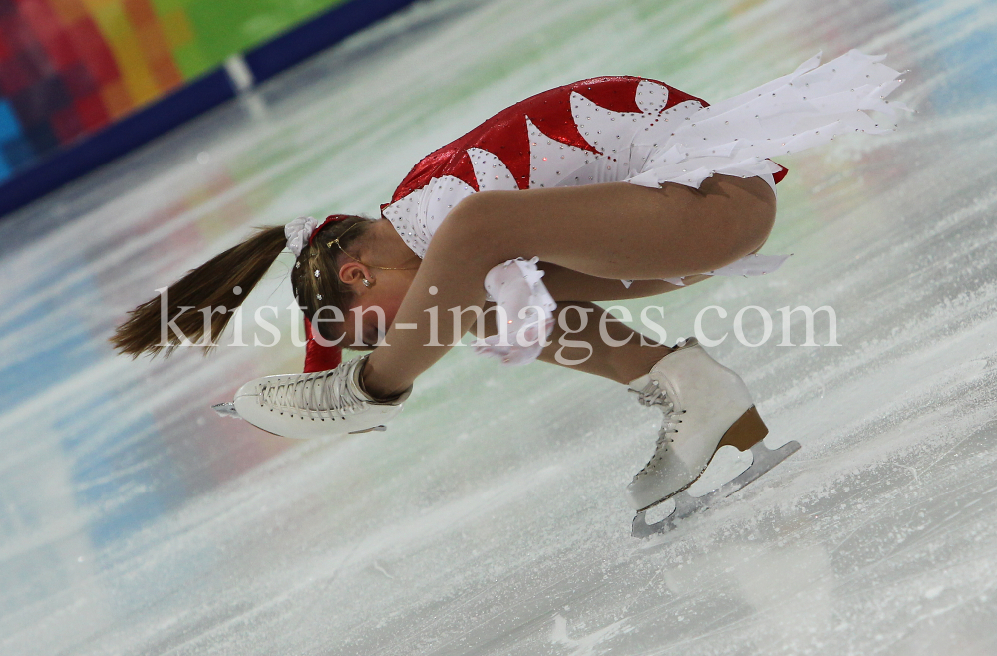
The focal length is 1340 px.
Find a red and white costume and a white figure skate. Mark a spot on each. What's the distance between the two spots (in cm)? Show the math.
Red and white costume: at (640, 146), depth ≈ 189.7 cm
White figure skate: at (698, 436), depth ≈ 184.7 cm
Gap in the image plane ≈ 41.4 cm
Depth gap = 189.7 - 184.7 = 5.0 cm
Total distance = √(gap in the image plane² + depth gap²) = √(41.4² + 5.0²) = 41.7 cm
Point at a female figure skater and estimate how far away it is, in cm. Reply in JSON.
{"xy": [549, 224], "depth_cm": 173.1}
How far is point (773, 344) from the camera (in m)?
2.177
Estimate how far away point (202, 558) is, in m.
2.152
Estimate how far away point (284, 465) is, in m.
2.376
